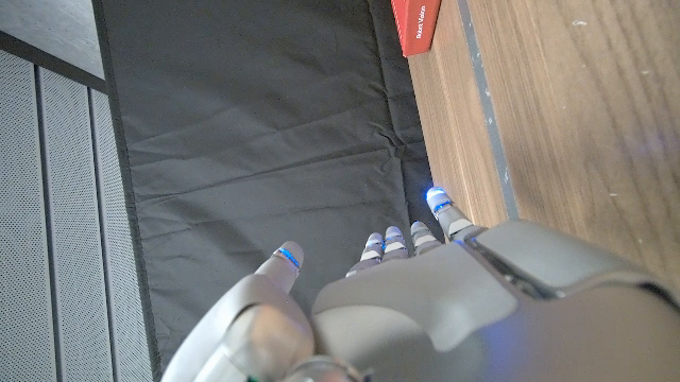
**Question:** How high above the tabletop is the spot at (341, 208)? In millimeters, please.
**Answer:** Around 205 mm.

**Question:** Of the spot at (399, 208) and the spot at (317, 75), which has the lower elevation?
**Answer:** The spot at (399, 208).

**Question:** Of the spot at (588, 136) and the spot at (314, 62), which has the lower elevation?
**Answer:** The spot at (588, 136).

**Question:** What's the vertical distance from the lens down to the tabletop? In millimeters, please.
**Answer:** Around 116 mm.

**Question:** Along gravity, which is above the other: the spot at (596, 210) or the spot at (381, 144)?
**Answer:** The spot at (381, 144).

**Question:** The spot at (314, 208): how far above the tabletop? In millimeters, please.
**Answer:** Around 271 mm.

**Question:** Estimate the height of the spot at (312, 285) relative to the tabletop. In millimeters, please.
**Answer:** Around 314 mm.

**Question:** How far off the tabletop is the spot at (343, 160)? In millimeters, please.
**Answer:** Around 177 mm.

